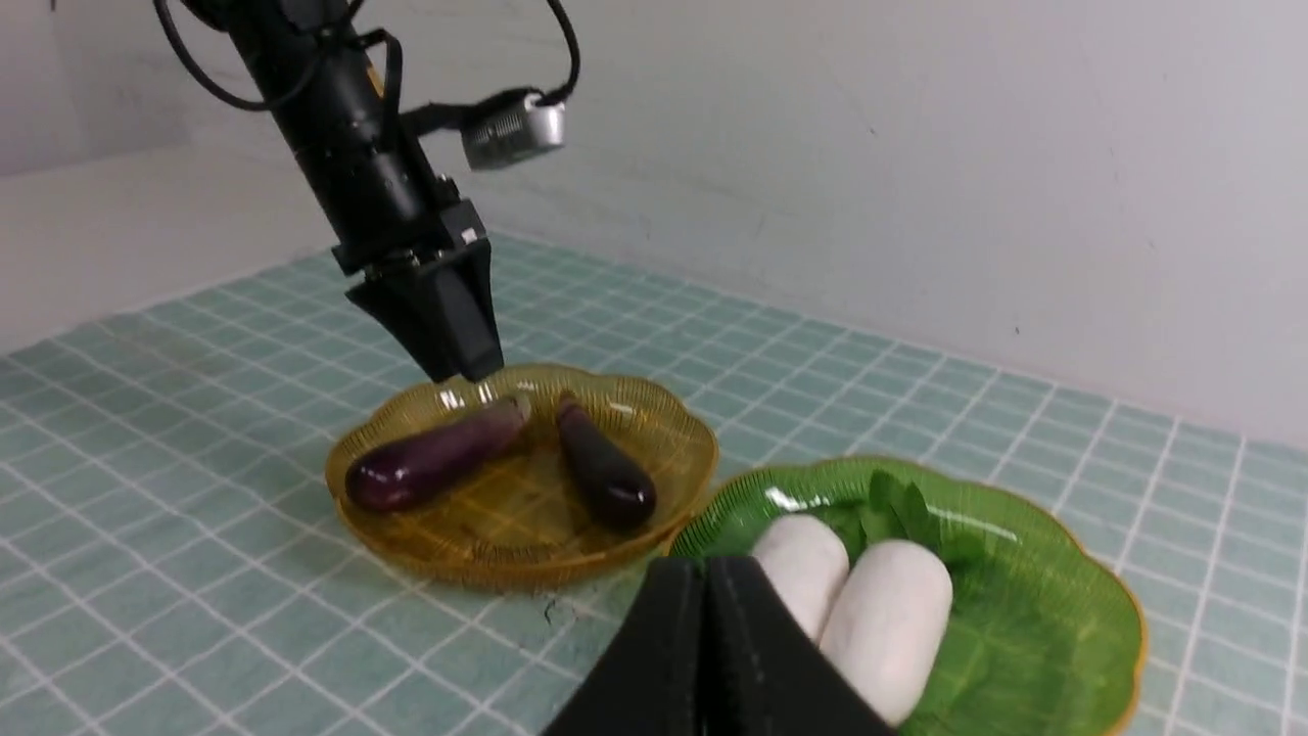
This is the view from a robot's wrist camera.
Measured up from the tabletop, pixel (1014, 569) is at 20 millimetres.
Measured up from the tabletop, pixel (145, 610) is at 0 millimetres.
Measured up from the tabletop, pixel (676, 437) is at 33 millimetres.
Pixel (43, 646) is 0 millimetres above the tabletop.
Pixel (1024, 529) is 39 millimetres above the tabletop.
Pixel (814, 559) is 60 millimetres above the tabletop.
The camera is 381 millimetres above the tabletop.
